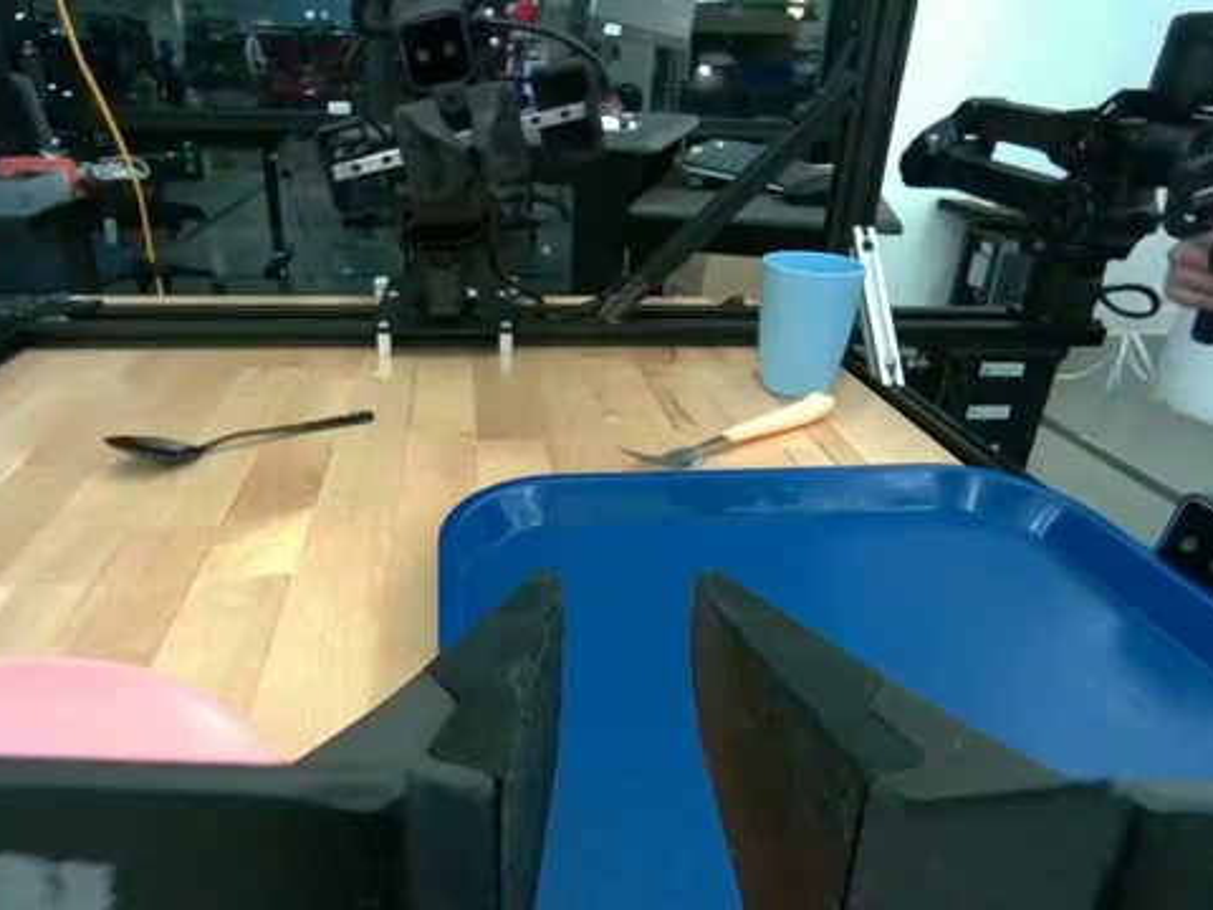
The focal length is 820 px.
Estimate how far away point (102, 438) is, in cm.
56.4
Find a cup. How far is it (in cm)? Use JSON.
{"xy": [812, 279], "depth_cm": 63.9}
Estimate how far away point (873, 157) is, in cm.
79.4
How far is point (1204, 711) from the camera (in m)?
0.338
